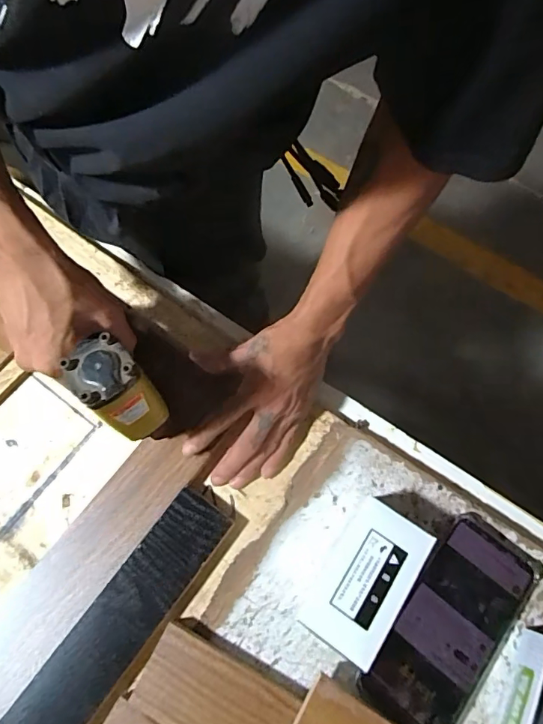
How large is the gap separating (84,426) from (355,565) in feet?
0.938

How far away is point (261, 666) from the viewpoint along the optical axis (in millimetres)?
388

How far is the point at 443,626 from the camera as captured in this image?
1.259 feet

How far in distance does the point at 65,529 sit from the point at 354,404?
0.297 metres

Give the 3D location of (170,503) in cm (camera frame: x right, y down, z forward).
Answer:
(-9.0, 12.6, 42.5)

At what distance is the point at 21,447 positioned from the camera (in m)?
0.466

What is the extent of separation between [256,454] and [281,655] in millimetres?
162

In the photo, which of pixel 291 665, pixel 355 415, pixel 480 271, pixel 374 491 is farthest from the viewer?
pixel 480 271

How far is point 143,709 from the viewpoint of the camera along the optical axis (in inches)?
14.55

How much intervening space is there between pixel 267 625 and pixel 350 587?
0.090m

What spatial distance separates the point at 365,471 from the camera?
440mm

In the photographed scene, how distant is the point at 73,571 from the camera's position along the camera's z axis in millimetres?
407

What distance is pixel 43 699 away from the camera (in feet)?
1.239

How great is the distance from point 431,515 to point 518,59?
0.351m

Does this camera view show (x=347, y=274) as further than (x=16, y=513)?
No

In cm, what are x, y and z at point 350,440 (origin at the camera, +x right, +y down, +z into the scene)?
(7.6, 7.5, 45.3)

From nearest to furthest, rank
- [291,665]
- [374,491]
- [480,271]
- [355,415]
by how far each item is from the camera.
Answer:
[291,665]
[374,491]
[355,415]
[480,271]

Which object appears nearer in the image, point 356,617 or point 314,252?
point 356,617

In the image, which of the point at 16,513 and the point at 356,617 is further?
the point at 16,513

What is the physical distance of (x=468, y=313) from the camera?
4.753 ft

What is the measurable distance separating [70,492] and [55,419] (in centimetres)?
7.4

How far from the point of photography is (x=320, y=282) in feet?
1.355

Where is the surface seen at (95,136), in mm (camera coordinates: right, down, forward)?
(-114, -147, 303)
